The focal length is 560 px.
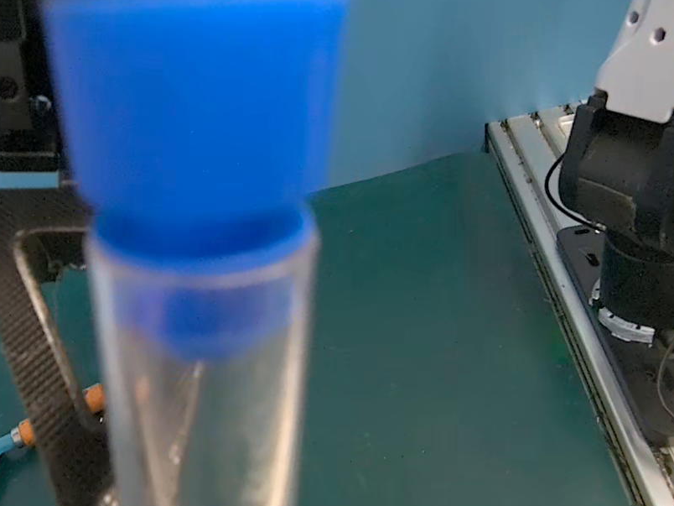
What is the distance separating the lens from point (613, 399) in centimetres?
39.1

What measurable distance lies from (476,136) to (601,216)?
296mm

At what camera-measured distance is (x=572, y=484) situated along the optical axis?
0.355 m

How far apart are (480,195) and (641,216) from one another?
0.780 feet

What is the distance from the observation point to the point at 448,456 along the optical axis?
37.7cm

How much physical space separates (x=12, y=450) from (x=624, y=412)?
0.451 metres

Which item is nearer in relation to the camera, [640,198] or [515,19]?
[640,198]

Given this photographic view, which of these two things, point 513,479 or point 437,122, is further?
point 437,122

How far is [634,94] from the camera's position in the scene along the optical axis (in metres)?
0.355

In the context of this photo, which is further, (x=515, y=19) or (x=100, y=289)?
(x=515, y=19)

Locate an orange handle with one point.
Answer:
[26, 434]

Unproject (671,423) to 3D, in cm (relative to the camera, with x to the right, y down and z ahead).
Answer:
(18.0, 9.1, 36.3)

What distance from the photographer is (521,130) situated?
0.633 meters

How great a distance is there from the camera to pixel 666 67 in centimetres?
33.6

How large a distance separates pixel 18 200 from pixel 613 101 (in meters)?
0.336

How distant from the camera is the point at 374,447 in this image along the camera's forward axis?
38.9cm

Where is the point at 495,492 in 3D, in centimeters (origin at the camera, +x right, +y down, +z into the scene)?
(8.9, 13.4, 35.6)

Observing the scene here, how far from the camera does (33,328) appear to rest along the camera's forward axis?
109 millimetres
